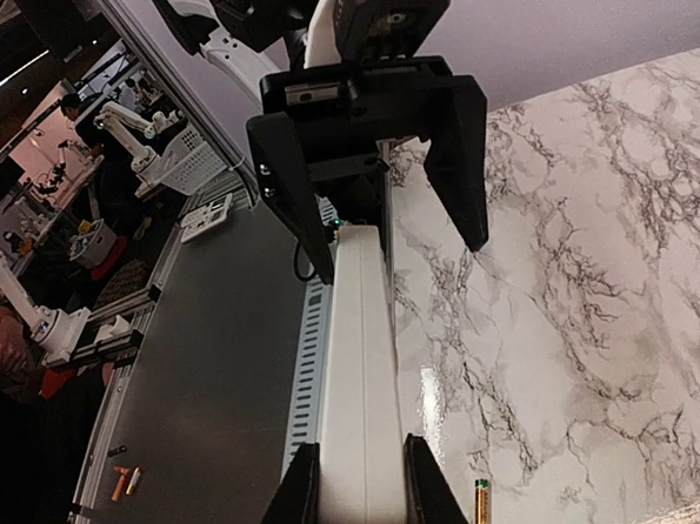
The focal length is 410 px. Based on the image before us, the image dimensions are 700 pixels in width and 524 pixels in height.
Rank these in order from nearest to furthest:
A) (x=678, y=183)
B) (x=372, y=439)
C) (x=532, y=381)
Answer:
1. (x=372, y=439)
2. (x=532, y=381)
3. (x=678, y=183)

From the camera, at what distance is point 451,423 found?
335 millimetres

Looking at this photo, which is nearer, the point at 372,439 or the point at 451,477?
the point at 372,439

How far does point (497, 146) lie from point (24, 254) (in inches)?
135.10

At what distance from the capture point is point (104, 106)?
1074 millimetres

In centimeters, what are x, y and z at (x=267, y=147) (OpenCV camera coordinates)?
(-3.6, -5.0, 17.1)

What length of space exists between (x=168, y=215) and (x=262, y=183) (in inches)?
123.78

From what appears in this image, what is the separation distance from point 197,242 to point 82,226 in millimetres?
1842

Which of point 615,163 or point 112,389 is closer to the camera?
point 615,163

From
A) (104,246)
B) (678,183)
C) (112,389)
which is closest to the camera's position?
(678,183)

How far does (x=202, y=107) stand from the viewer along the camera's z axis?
2.290 feet

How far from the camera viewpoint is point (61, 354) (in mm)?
765

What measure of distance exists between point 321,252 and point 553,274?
0.974 ft

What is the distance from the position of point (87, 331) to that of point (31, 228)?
2437 mm

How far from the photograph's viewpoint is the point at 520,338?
0.353 metres

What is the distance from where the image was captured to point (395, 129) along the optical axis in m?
0.223

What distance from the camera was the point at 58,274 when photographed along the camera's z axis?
2.551 m

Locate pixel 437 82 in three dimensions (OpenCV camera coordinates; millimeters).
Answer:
(44, -90, 188)

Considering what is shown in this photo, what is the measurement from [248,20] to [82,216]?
11.774 ft

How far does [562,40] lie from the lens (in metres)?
0.549

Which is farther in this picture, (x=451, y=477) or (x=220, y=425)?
(x=220, y=425)

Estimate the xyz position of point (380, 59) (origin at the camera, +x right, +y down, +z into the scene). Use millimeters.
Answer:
(15, -101, 184)

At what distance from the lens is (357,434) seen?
0.087 meters
